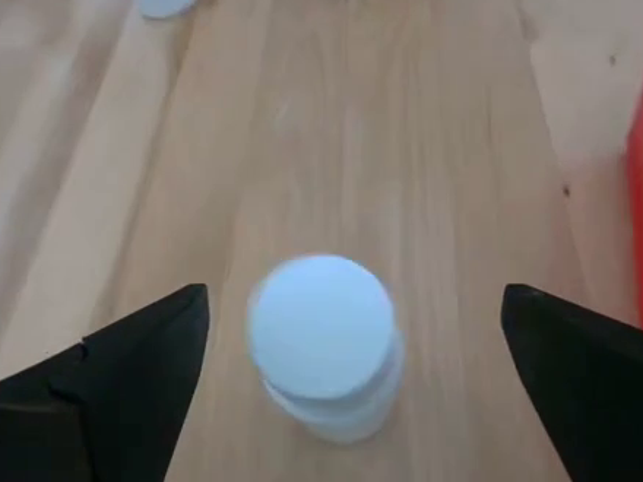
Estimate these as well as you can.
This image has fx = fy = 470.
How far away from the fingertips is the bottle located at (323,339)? Around 1.2cm to the bottle located at (323,339).
